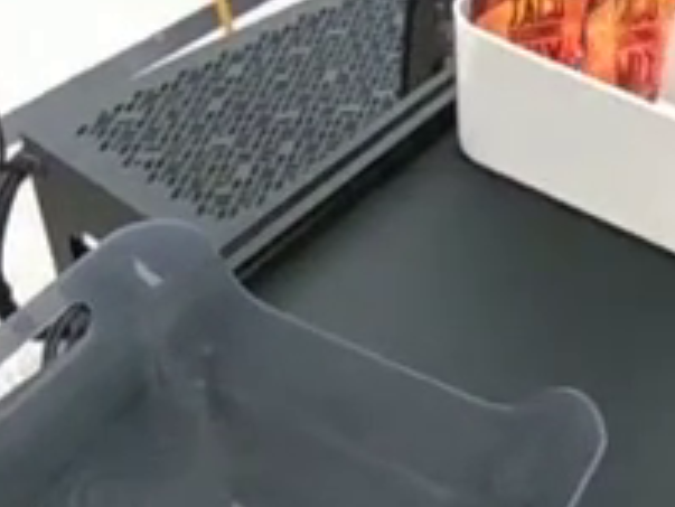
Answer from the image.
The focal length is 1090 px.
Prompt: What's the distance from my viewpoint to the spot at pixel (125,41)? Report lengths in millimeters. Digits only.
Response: 2353

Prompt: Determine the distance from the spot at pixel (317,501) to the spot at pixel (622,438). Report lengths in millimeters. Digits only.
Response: 134

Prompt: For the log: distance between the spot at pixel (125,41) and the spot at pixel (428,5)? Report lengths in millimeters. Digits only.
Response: 1751

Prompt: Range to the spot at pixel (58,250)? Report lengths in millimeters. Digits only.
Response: 1165

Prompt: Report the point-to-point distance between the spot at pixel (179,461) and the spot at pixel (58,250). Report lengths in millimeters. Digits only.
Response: 747

